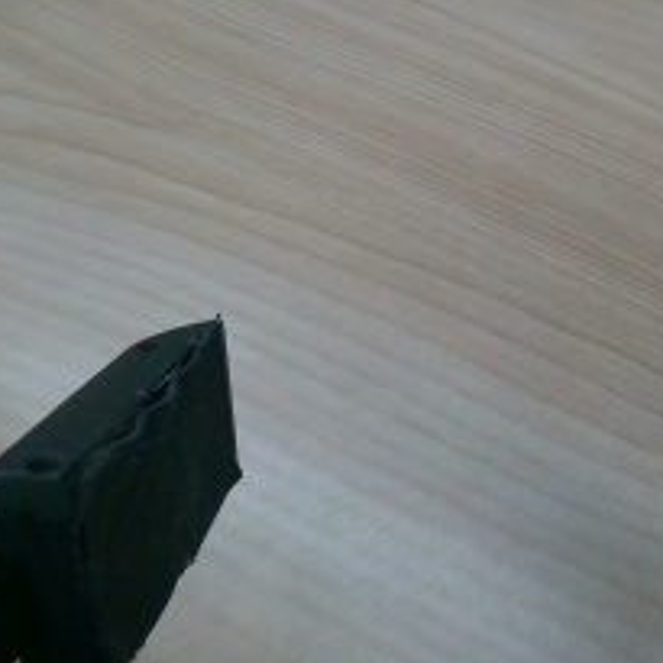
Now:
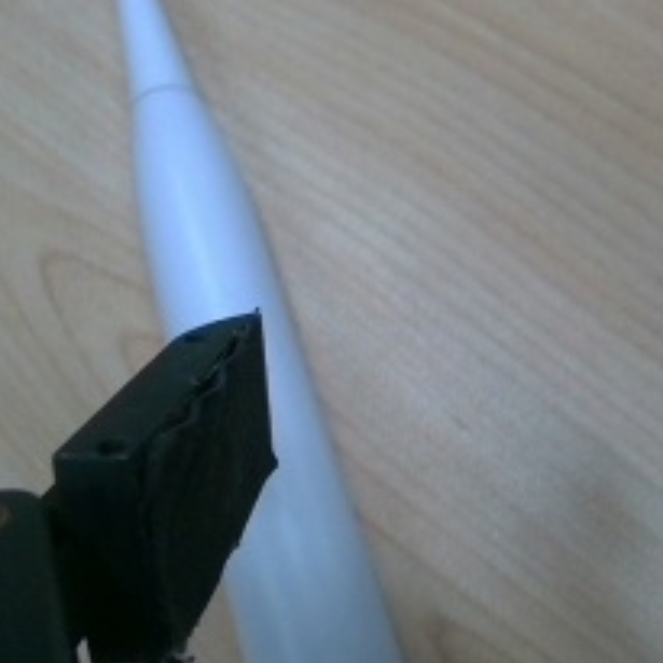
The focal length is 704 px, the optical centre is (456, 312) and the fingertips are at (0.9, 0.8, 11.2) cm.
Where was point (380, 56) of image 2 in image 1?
[86, 240]
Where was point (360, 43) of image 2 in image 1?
[65, 230]
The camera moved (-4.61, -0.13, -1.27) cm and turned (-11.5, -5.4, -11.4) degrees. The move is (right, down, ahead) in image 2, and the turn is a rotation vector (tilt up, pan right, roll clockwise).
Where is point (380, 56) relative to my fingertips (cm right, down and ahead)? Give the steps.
Same point in image 1: (86, 240)
Lens distortion: small
Corrected for the turn = (86, 240) rotated by (11.5, 5.4, 11.4) degrees = (186, 32)
Disparity in x = 186 − 380 = -194 px
Pixels from centre = 186 − 456 = -270 px
Depth = (focal length × move right − pixels from centre × move ahead) / disparity = (704 × (-4.61) − (-270) × (-1.27)) / (-194) = (-3245.44 − 342.9) / (-194) = -3588.34 / (-194) = 18.5 cm
Right of the camera = (x − centre x) × depth / focal length = (380 − 456) × 18.5 / 704 = -2.0 cm
Down from the camera = (y − centre y) × depth / focal length = (56 − 312) × 18.5 / 704 = -6.7 cm
Offset = (right, down, depth) − fingertips = (-2.0, -6.7, 18.5) − (0.9, 0.8, 11.2) = (-2.9, -7.5, 7.3) cm
Between the fingers? no
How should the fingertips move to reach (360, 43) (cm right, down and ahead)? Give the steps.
Same point in image 1: (65, 230)
Lens distortion: small
Corrected for the turn = (65, 230) rotated by (11.5, 5.4, 11.4) degrees = (167, 18)
Disparity in x = 167 − 360 = -193 px
Pixels from centre = 167 − 456 = -289 px
Depth = (focal length × move right − pixels from centre × move ahead) / disparity = (704 × (-4.61) − (-289) × (-1.27)) / (-193) = (-3245.44 − 367.03) / (-193) = -3612.47 / (-193) = 18.7 cm
Right of the camera = (x − centre x) × depth / focal length = (360 − 456) × 18.7 / 704 = -2.5 cm
Down from the camera = (y − centre y) × depth / focal length = (43 − 312) × 18.7 / 704 = -7.1 cm
Offset = (right, down, depth) − fingertips = (-2.5, -7.1, 18.7) − (0.9, 0.8, 11.2) = (-3.4, -7.9, 7.5) cm
Between the fingers? no
